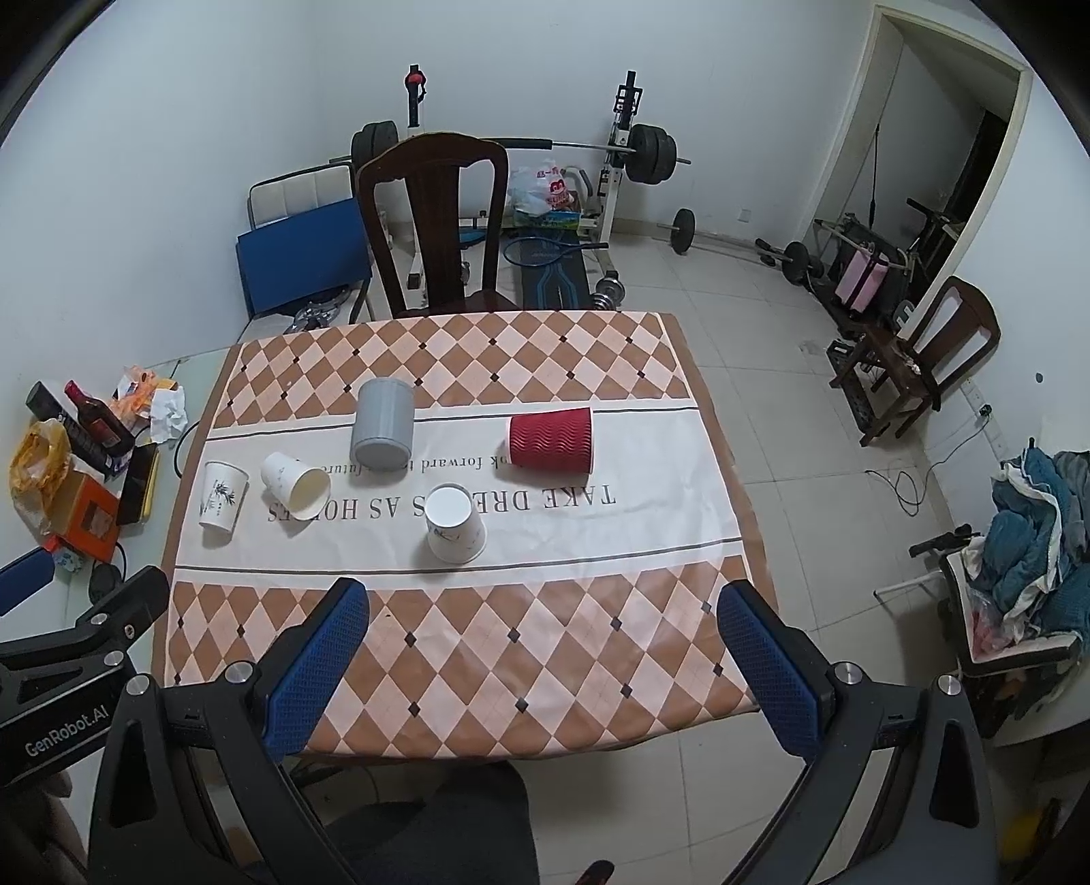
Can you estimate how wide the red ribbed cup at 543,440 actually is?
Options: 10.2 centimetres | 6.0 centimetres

10.2 centimetres

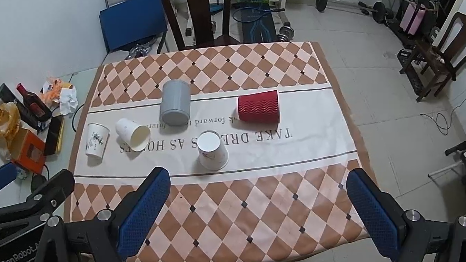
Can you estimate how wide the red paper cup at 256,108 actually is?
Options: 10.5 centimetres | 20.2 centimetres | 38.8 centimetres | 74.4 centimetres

10.5 centimetres

